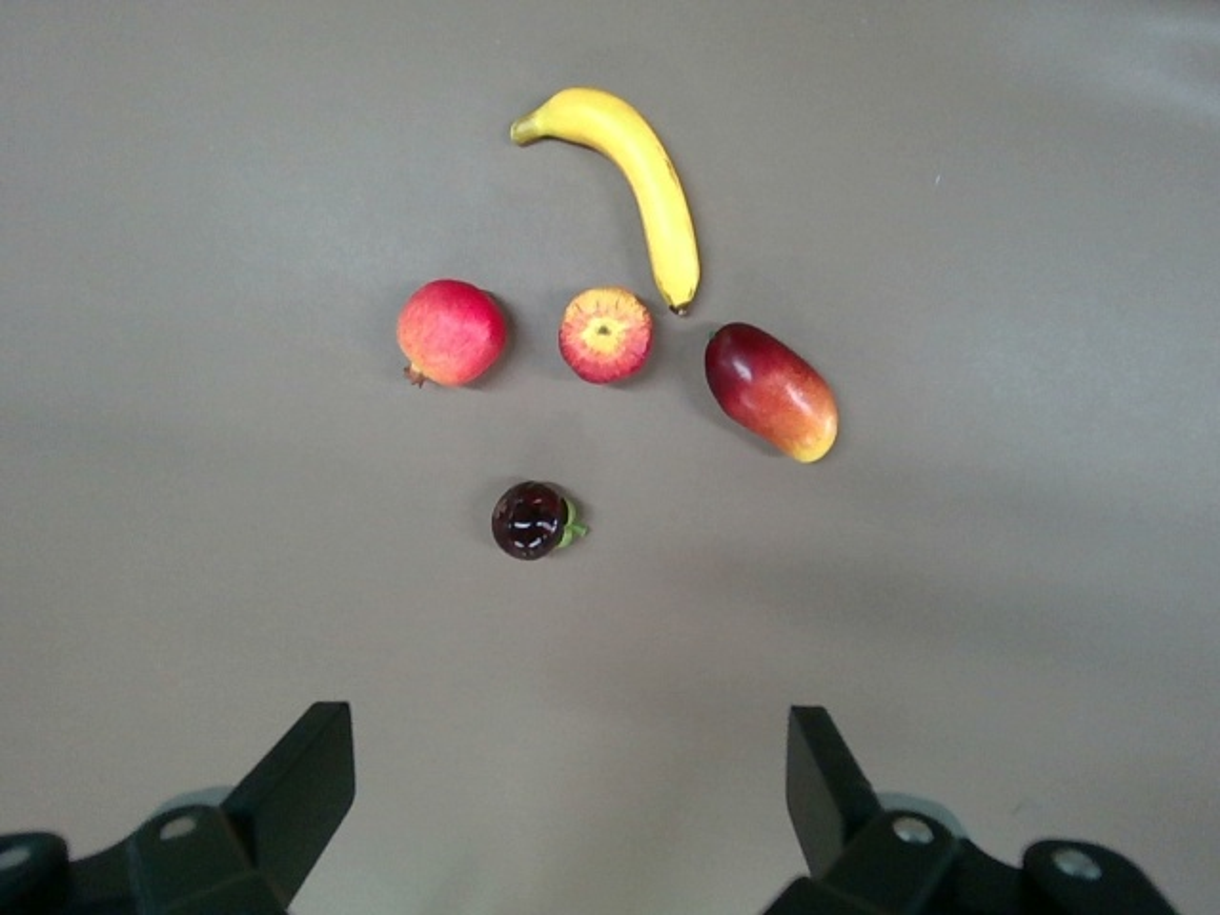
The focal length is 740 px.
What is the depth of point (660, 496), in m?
0.61
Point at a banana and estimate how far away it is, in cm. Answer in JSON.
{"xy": [595, 119], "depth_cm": 53.4}
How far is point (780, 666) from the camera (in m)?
0.63
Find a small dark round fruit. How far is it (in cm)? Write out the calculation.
Location: (530, 519)
Edge pixels: (496, 538), (567, 500)
Apparent span = sqrt((567 - 496)^2 + (538 - 500)^2) = 81 px
True span ≈ 6.2 cm
Distance = focal length * true span / apparent span = 740 * 6.2 / 81 = 56.6 cm
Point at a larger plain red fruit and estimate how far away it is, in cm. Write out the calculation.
Location: (450, 325)
Edge pixels: (397, 332), (506, 332)
Apparent span = 506 - 397 = 109 px
True span ≈ 7.9 cm
Distance = focal length * true span / apparent span = 740 * 7.9 / 109 = 53.6 cm
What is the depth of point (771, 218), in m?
0.57
